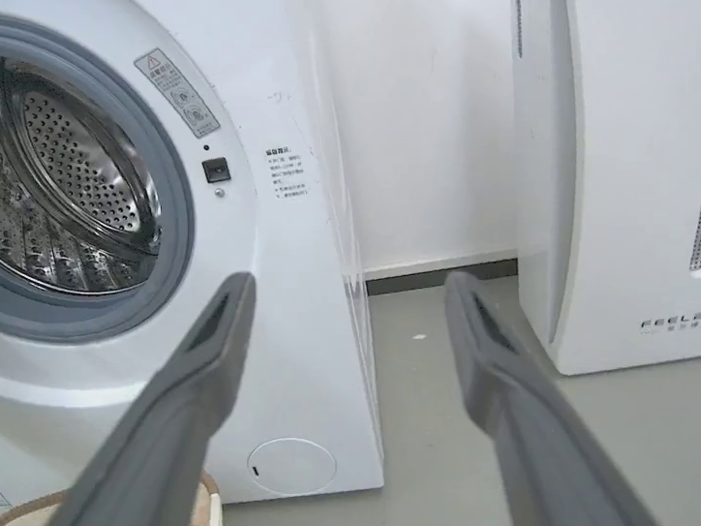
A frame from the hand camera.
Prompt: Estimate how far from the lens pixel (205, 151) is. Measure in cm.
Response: 43.9 cm.

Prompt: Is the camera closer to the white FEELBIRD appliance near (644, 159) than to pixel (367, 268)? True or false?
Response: True

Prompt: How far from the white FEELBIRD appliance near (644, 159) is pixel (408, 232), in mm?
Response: Roughly 503 mm in a straight line.

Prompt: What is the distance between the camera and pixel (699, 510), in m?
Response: Around 0.569 m.

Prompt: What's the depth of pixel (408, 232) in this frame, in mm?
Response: 1022 mm.

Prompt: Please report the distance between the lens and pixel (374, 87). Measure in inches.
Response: Approximately 34.7 in.

